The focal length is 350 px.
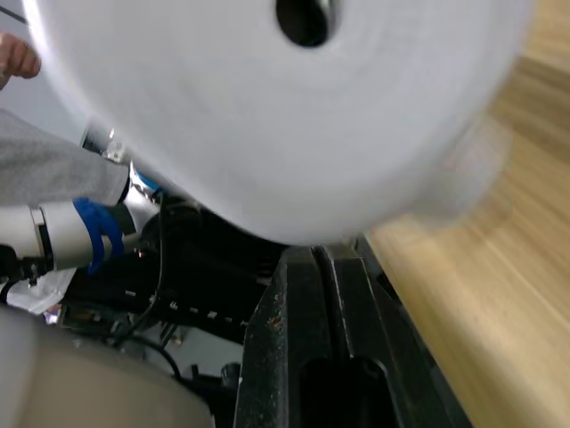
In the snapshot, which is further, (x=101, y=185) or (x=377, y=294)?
(x=101, y=185)

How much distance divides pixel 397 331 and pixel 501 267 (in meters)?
0.262

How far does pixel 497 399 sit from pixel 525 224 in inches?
5.26

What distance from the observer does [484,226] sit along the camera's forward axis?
298 mm

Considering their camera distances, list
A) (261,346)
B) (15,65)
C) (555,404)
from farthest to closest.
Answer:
(15,65) → (555,404) → (261,346)

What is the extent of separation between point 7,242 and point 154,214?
4.73 inches

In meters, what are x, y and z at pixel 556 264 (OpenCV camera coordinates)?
(0.194, 0.039, 0.248)

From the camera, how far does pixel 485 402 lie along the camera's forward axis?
0.249m

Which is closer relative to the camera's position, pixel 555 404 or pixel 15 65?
pixel 555 404

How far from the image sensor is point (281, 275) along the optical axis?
0.240ft

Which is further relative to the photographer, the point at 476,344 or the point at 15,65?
the point at 15,65

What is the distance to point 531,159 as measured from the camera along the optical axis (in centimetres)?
28.7

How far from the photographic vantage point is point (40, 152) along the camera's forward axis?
67.9 centimetres

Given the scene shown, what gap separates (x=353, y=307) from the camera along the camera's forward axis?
6.5 cm

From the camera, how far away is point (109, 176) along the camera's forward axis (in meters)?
0.798

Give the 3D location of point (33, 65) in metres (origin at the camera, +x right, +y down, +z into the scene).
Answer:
(-0.539, -0.308, 0.724)

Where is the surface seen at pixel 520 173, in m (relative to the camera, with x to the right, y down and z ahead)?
(0.197, -0.032, 0.290)

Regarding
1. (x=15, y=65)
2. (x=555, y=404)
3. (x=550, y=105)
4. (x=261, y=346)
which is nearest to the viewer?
(x=261, y=346)

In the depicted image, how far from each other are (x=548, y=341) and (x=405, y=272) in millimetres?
128

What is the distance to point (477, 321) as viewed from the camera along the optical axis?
274 millimetres

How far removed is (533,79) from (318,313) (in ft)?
1.165

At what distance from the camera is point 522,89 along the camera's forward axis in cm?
31.5

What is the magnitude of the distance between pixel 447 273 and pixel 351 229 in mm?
269
